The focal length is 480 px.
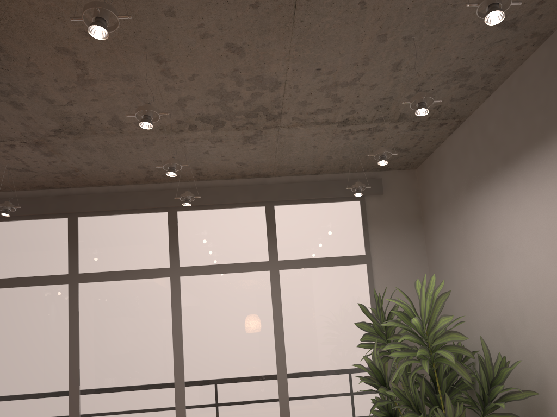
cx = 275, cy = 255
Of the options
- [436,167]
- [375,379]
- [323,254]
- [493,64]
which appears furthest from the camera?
[323,254]

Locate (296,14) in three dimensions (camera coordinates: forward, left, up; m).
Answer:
(2.51, -0.11, 1.26)

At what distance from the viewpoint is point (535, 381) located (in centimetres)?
326

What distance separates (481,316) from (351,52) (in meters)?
2.39

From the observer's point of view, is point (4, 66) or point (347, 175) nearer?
point (4, 66)

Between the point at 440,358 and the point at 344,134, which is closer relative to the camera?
the point at 440,358

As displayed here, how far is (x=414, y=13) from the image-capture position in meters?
2.57

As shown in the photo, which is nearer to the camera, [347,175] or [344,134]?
[344,134]

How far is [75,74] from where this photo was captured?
2.91 meters

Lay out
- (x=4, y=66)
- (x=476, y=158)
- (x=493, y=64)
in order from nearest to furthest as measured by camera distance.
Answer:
(x=4, y=66), (x=493, y=64), (x=476, y=158)

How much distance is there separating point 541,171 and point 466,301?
1500mm

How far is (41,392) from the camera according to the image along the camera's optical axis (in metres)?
4.68

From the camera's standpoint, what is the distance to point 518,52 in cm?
304

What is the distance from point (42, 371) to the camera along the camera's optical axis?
471 cm

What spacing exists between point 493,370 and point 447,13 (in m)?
2.22

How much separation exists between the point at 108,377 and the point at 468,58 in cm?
414

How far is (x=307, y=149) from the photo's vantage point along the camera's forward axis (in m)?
4.42

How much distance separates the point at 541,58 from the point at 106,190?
13.2 feet

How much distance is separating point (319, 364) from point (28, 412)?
2872 mm

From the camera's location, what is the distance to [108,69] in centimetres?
289

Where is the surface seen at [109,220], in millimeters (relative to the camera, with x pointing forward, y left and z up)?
(4974, 1713, 356)

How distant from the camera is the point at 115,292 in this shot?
4.86 m

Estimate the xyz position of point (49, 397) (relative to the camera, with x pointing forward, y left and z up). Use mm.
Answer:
(4671, 2192, -1391)
